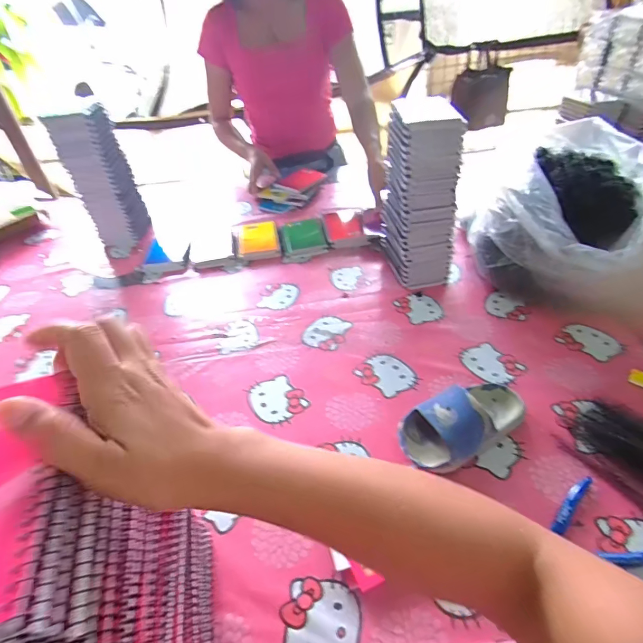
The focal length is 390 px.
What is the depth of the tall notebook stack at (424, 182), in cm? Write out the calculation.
Edges: (429, 96), (415, 290)
True span across the view ~ 35.0 cm
Span in the image = sqrt((429 - 415)**2 + (290 - 96)**2) = 195 px
Depth = focal length * true span / span in the image = 390 * 35.0 / 195 = 70.0 cm
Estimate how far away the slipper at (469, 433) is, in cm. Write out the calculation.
Edges: (409, 460), (508, 387)
True span across the view ~ 15.1 cm
Span in the image = sqrt((508 - 409)**2 + (460 - 387)**2) = 123 px
Depth = focal length * true span / span in the image = 390 * 15.1 / 123 = 47.9 cm
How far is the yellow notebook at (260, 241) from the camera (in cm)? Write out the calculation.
Edges: (234, 244), (279, 238)
True span across the view ~ 10.1 cm
Span in the image = sqrt((279 - 234)**2 + (244 - 238)**2) = 45 px
Depth = focal length * true span / span in the image = 390 * 10.1 / 45 = 87.5 cm
